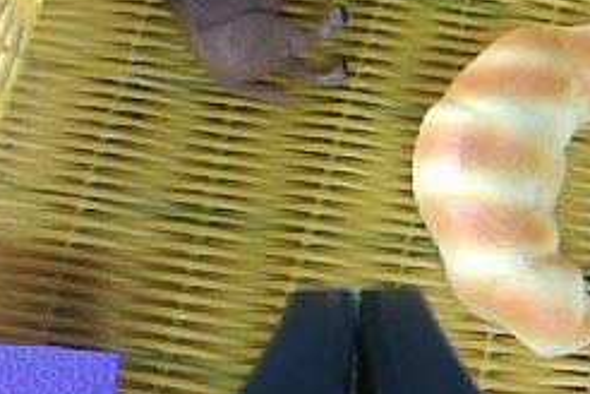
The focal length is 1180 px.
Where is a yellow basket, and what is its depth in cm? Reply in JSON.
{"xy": [13, 162], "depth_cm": 39.7}
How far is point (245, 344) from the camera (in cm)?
38.4
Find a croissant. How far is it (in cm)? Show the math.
Position in the image: (488, 174)
Endpoints: (482, 316), (571, 26)
Apparent span = √((571 - 482)² + (316 - 26)²) = 303 px
Physical span ≈ 9.9 cm
Distance = focal length · physical span / apparent span = 1180 · 9.9 / 303 = 38.6 cm
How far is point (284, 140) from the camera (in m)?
0.407
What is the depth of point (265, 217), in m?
0.398
